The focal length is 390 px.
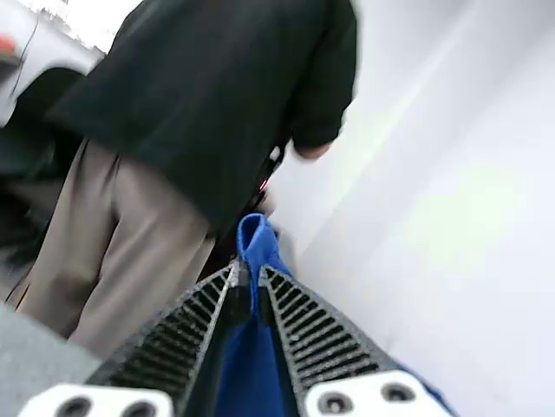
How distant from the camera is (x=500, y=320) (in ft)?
2.501

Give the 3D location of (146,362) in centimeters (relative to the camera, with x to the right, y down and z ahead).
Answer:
(-2.6, 3.4, 8.6)

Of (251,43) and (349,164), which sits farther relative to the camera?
(349,164)

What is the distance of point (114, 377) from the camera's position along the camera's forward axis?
0.080 metres

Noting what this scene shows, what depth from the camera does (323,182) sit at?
1.243m

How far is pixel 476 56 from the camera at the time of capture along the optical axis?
1.078 metres

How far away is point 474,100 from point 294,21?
27.64 inches

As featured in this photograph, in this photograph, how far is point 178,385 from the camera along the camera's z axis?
0.264 ft

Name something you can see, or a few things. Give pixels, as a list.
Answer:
- blue shirt (251, 243)

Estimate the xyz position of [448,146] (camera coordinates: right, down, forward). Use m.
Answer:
(0.497, -0.156, 1.089)

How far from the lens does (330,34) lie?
63.2 cm

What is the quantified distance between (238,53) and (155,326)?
547mm

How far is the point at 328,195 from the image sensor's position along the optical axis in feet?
4.054

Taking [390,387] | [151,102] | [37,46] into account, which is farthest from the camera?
[37,46]

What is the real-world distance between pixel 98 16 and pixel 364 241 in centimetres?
151.8

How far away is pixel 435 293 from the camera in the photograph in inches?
36.65

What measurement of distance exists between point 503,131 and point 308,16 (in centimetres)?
64.1

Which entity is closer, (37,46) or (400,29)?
(400,29)
